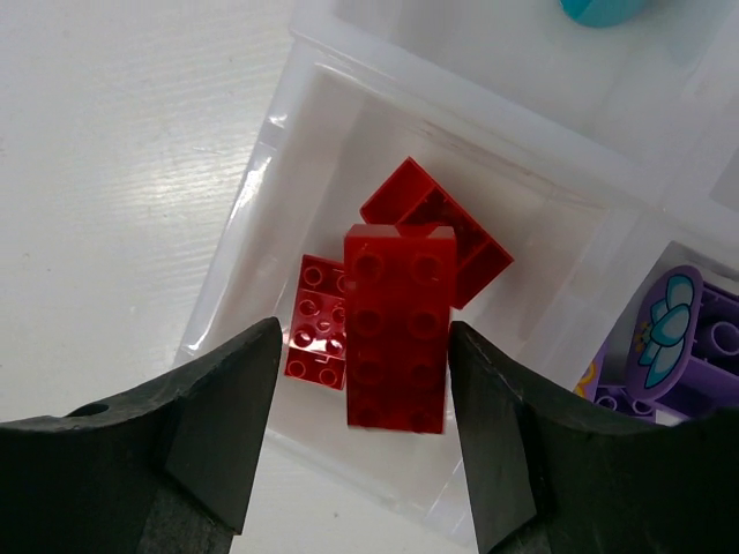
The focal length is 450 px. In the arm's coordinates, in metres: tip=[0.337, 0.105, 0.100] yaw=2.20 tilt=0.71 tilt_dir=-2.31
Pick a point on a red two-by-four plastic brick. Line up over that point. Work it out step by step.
Red two-by-four plastic brick: at (398, 266)
Where the gripper would land: (362, 330)
Offset right in the image: about 0.013 m
Offset up in the image: about 0.025 m
Image right, in the arm's axes = (cos(yaw), sin(yaw)) = (cos(2.20), sin(2.20)) = (-0.589, 0.808)
Image up, in the arm's axes = (-sin(yaw), cos(yaw)) = (-0.808, -0.589)
Move = offset right * image right + offset up * image up = 0.013 * (-0.589, 0.808) + 0.025 * (-0.808, -0.589) = (-0.028, -0.004) m
New position = tip + move = (0.337, 0.105) + (-0.028, -0.004) = (0.309, 0.101) m
Length of the move = sqrt((-0.028)^2 + (-0.004)^2) = 0.028 m
Lined up already (within 0.02 m)? 0.028 >= 0.02, so no
